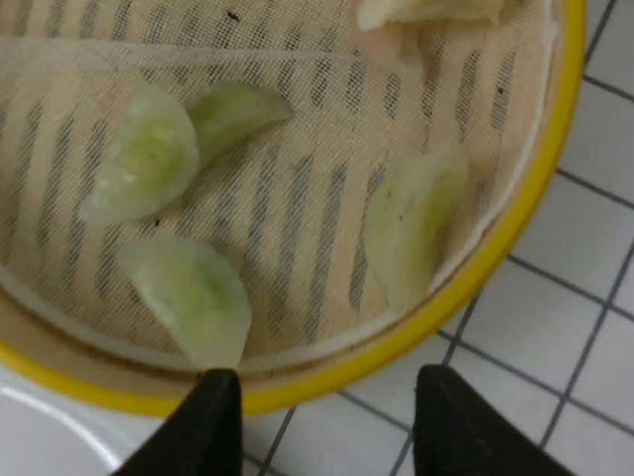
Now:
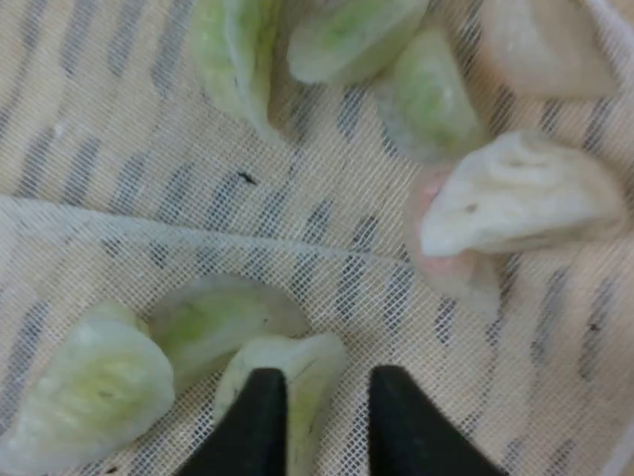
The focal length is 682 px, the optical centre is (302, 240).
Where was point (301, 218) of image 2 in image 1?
[279, 32]
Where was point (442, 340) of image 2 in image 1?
[391, 111]
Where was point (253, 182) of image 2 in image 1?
[242, 14]
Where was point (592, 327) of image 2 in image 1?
[499, 90]
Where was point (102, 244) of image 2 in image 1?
[141, 68]
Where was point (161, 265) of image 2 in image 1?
[184, 80]
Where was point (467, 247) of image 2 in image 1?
[388, 17]
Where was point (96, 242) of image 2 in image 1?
[137, 67]
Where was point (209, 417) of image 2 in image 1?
[227, 183]
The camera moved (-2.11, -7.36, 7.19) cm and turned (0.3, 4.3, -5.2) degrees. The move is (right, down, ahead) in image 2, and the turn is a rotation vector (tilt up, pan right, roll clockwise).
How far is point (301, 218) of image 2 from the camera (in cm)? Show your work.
In image 1: (279, 32)
Lens distortion: small
With the camera's turn undone = (279, 32) rotated by (-0.3, -4.3, 5.2) degrees = (247, 31)
Disparity in y = 31 − 218 = -187 px
Pixels from centre = 31 − 240 = -209 px
Depth = (focal length × move down − pixels from centre × move ahead) ÷ disparity = (682 × (-7.36) − (-209) × 7.19) ÷ (-187) = (-5019.52 − (-1502.71)) ÷ (-187) = -3516.81 ÷ (-187) = 18.8 cm
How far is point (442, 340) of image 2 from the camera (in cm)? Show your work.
In image 1: (391, 111)
Lens distortion: small
With the camera's turn undone = (391, 111) rotated by (-0.3, -4.3, 5.2) degrees = (350, 122)
Disparity in y = 122 − 340 = -218 px
Pixels from centre = 122 − 240 = -118 px
Depth = (focal length × move down − pixels from centre × move ahead) ÷ disparity = (682 × (-7.36) − (-118) × 7.19) ÷ (-218) = (-5019.52 − (-848.42)) ÷ (-218) = -4171.1 ÷ (-218) = 19.1 cm
